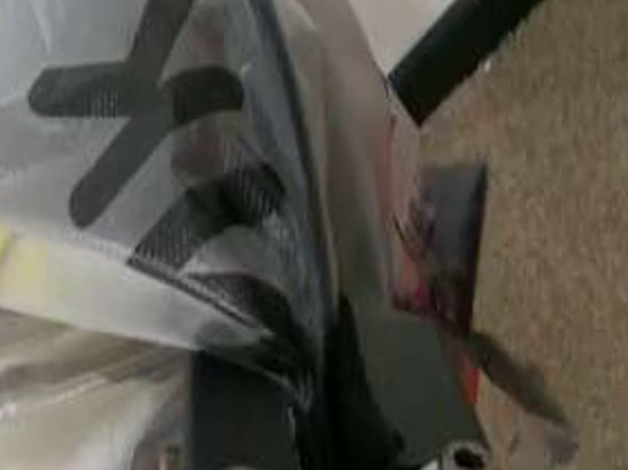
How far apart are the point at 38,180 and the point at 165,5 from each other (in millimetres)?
28

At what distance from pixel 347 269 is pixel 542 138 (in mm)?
400

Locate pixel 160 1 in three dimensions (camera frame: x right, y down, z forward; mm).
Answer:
(-23, -26, 106)

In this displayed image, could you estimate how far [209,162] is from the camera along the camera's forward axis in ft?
0.347

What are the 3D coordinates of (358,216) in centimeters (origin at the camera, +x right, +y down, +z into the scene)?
(0.7, -0.2, 12.4)

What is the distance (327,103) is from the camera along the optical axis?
0.396ft

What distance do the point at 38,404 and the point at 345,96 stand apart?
0.249 ft

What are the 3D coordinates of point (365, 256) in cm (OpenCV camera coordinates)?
(0.8, 0.3, 12.4)

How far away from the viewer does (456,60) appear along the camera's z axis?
51.9 cm

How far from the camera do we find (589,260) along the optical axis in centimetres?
45.9

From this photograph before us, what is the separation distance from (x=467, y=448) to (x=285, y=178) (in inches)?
1.54

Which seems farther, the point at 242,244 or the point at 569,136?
the point at 569,136

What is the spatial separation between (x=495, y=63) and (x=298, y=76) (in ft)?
1.413

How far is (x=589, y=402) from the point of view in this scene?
1.448 feet

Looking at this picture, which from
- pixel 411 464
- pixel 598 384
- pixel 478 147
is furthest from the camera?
pixel 478 147

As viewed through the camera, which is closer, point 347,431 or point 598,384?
point 347,431

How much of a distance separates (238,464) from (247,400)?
0.012m

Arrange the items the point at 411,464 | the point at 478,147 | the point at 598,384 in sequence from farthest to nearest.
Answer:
the point at 478,147 → the point at 598,384 → the point at 411,464

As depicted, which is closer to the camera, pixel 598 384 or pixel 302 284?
pixel 302 284

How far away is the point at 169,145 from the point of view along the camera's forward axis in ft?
0.344

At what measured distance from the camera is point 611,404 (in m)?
0.433

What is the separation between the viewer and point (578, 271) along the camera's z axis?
46.1 cm

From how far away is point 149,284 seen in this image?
104 mm
